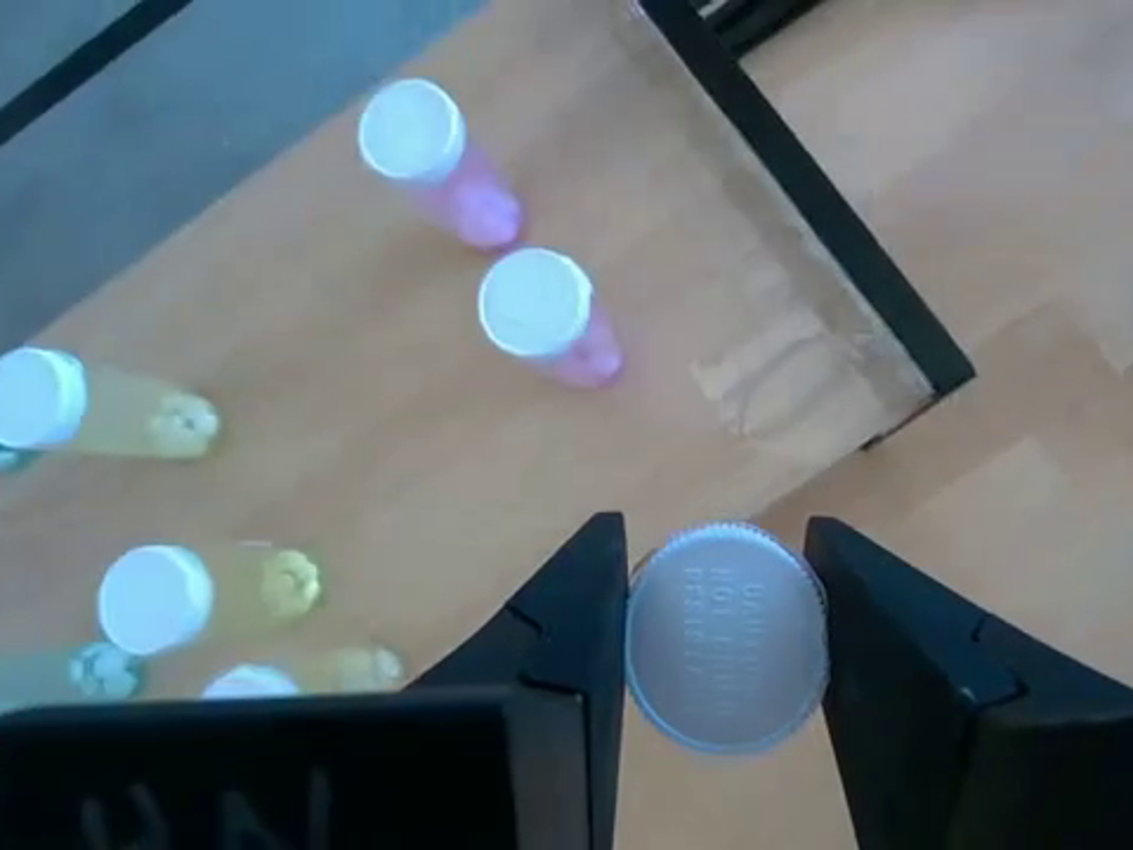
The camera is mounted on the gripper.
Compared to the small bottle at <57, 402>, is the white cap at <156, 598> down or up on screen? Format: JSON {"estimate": "down"}
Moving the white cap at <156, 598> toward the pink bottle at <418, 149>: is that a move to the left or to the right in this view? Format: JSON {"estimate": "right"}
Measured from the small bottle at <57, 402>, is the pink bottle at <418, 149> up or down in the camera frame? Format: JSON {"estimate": "up"}
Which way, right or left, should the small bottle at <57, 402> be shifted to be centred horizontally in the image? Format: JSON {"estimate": "right"}
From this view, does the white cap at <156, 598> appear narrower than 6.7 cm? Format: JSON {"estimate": true}
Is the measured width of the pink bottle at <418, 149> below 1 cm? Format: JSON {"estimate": false}
